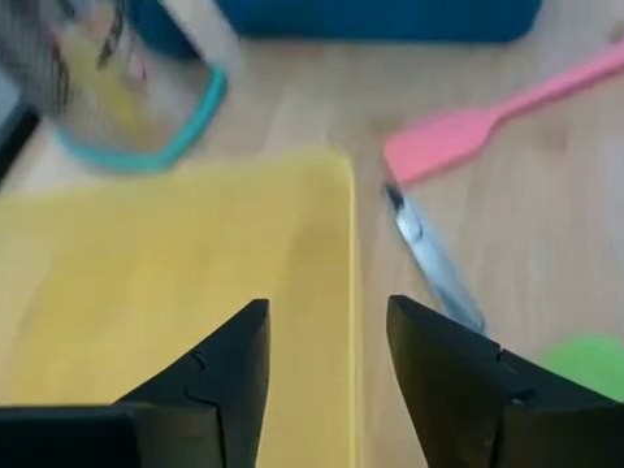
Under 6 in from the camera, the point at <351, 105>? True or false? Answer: False
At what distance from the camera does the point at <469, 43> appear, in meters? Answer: Roughly 0.295 m
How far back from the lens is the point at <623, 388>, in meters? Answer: Roughly 0.182 m
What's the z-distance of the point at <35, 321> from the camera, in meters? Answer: Roughly 0.280 m
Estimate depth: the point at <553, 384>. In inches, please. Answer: Roughly 2.5 in
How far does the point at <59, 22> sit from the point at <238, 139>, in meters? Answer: Roughly 0.131 m
